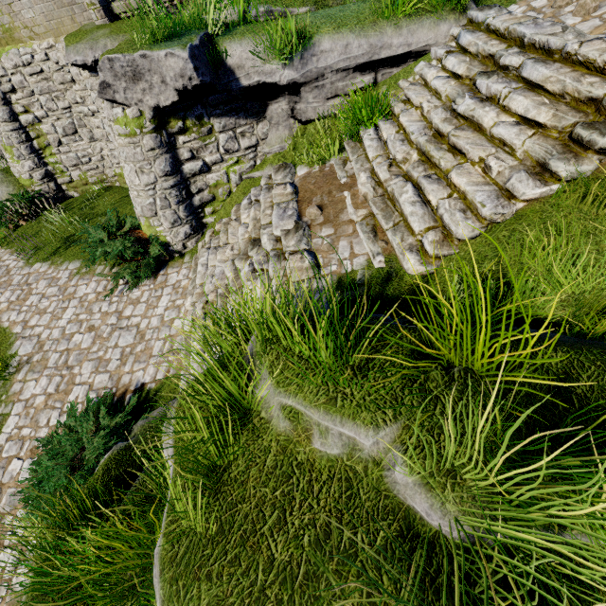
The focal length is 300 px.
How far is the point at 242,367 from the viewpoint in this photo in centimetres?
289

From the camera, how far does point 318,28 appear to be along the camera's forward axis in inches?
231

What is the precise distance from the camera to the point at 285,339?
2562 mm

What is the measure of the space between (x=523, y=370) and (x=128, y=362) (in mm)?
7189

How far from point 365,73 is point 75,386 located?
9.09m

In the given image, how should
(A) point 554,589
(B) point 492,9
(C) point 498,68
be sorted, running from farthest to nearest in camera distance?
(B) point 492,9
(C) point 498,68
(A) point 554,589

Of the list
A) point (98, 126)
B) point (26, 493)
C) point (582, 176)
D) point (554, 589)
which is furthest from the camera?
point (98, 126)

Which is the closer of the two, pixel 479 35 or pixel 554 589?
pixel 554 589

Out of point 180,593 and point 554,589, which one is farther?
point 180,593

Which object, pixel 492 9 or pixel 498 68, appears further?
pixel 492 9

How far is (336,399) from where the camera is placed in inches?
77.4

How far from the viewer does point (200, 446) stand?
8.01 ft

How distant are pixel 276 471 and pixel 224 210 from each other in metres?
7.50

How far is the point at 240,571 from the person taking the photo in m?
1.68

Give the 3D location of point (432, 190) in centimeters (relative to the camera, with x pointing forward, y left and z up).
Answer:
(429, -183, 159)

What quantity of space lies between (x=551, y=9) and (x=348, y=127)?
132 inches

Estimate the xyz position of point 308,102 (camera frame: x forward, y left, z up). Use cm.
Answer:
(682, -12, 451)

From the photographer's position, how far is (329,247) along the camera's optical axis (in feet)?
16.5

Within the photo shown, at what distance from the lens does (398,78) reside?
625 centimetres

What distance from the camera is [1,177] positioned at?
12086 mm

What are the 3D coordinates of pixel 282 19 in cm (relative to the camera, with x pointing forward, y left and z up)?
(578, 39, 541)

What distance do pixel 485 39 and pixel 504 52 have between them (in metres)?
0.90

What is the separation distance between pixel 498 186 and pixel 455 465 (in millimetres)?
3648
